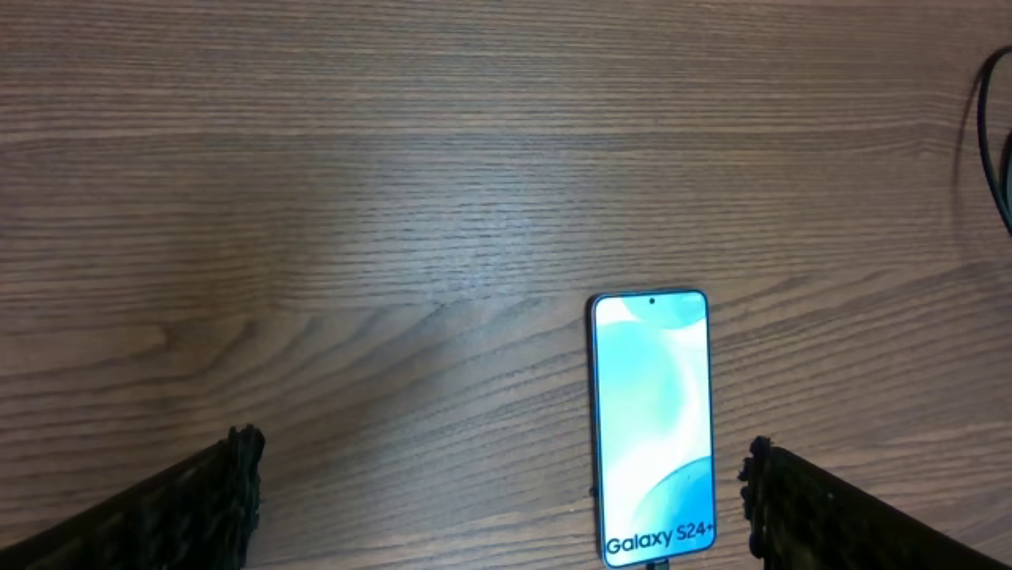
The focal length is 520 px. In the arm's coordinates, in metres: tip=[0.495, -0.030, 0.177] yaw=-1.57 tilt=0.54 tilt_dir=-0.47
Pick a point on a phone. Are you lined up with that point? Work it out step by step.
Phone: pixel (649, 326)
Spot straight below the gripper: (412, 356)
Gap right in the picture ≈ 0.133 m
Gap up in the picture ≈ 0.016 m
Picture right, in the arm's axes = (cos(yaw), sin(yaw)) = (cos(-1.57), sin(-1.57)) = (0.001, -1.000)
Picture up, in the arm's axes = (-sin(yaw), cos(yaw)) = (1.000, 0.001)
Move = gap right × picture right + gap up × picture up = 0.133 × (0.001, -1.000) + 0.016 × (1.000, 0.001) = (0.016, -0.133) m
New position = tip + move = (0.495, -0.030) + (0.016, -0.133) = (0.511, -0.163) m
Length of the move = √(0.016² + (-0.133)²) = 0.134 m
Lined up (within 0.02 m)? 0.134 ≥ 0.02, so no
